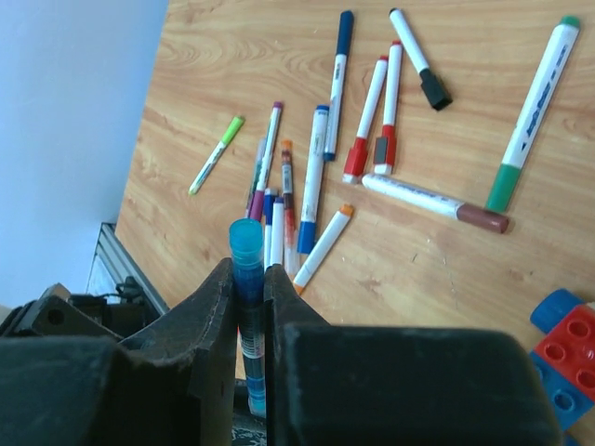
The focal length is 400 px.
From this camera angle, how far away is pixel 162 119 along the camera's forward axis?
0.67 meters

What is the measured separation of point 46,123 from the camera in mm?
701

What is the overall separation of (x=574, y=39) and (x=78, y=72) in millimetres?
746

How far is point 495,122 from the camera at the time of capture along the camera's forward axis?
0.920 ft

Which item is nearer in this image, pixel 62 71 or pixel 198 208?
pixel 198 208

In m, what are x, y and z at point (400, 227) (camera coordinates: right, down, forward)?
(0.081, 0.003, 0.326)

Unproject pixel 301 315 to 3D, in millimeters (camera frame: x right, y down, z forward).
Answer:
(1, 21, 90)

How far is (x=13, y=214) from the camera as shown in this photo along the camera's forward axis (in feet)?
2.38

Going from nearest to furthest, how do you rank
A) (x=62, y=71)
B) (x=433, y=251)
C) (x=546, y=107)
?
(x=546, y=107) → (x=433, y=251) → (x=62, y=71)

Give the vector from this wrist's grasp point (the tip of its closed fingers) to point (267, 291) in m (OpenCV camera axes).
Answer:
(0.009, 0.001, -0.041)

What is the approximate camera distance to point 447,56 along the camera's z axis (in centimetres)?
30.9

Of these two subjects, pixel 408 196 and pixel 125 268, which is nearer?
pixel 408 196

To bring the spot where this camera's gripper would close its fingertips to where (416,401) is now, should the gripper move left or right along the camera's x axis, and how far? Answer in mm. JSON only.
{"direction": "right", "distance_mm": 26}

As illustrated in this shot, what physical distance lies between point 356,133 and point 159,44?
0.53 metres

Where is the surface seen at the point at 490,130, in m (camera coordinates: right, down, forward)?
(0.132, -0.064, 0.282)

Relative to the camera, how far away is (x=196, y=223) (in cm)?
55.5

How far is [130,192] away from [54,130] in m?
0.18

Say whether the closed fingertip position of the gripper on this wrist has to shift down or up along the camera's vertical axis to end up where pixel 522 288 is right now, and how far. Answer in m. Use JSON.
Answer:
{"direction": "down", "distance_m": 0.024}

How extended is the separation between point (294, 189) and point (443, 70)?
0.18 metres

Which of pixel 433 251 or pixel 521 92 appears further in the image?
pixel 433 251

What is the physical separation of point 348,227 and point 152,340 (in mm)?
300

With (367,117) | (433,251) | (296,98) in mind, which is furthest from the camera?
(296,98)

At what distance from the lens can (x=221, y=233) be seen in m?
0.51

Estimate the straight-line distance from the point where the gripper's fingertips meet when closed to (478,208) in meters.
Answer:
0.19

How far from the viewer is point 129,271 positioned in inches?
27.92

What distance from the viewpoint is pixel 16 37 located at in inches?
24.62

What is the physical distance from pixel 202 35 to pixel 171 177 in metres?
0.22
